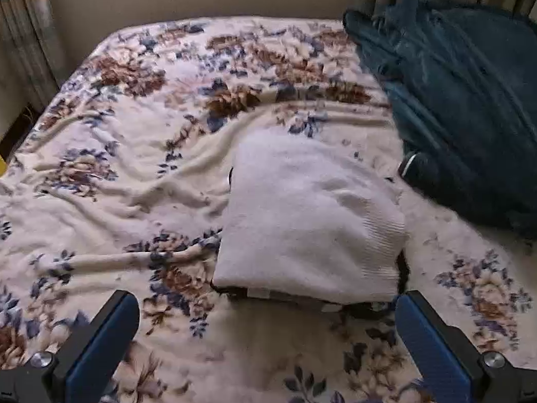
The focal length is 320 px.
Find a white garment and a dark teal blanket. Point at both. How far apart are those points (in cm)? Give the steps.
White garment: at (313, 223), depth ≈ 38.6 cm
Dark teal blanket: at (507, 130), depth ≈ 50.4 cm
Difference across the image ≈ 48.0 cm
Depth difference = 50.4 - 38.6 = 11.8 cm
Straight-line distance = √(difference across the image² + depth difference²) = √(48.0² + 11.8²) = 49.4 cm
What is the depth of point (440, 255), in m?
0.528
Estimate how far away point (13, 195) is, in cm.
60.3
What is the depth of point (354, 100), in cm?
76.5
